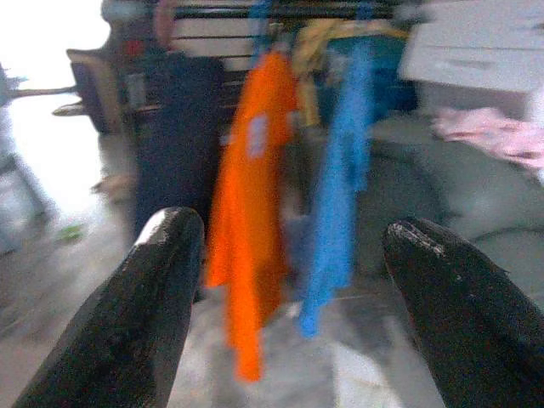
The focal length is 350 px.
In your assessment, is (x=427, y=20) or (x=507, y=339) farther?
(x=427, y=20)

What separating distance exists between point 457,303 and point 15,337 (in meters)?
1.224

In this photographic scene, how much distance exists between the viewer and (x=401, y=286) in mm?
91

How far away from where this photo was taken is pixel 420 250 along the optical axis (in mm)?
85

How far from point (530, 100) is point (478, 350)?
37.06 inches

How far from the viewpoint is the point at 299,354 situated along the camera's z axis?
964 millimetres

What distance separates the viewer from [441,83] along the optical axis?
0.917m

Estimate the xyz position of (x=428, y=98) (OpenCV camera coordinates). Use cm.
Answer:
(44.9, -30.5, 100.6)

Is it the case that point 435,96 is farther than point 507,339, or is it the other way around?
point 435,96

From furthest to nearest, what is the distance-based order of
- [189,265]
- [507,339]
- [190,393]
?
[190,393], [189,265], [507,339]

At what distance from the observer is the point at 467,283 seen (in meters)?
0.069

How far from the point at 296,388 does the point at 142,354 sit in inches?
37.30

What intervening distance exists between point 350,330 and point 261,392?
1.040 feet

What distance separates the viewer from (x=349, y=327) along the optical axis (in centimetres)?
103.4

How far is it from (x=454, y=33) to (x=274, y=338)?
37.37 inches

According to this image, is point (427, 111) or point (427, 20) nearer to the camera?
point (427, 20)

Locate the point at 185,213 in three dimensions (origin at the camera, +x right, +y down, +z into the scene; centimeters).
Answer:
(-2.4, 0.3, 9.2)

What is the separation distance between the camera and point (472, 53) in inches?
33.40

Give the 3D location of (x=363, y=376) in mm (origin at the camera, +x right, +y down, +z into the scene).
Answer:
(236, 462, 919)

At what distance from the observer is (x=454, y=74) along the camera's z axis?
2.897 feet

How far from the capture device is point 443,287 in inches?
2.90

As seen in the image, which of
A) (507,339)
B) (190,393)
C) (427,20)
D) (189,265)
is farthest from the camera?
(190,393)

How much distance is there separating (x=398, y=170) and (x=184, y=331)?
89.8 cm
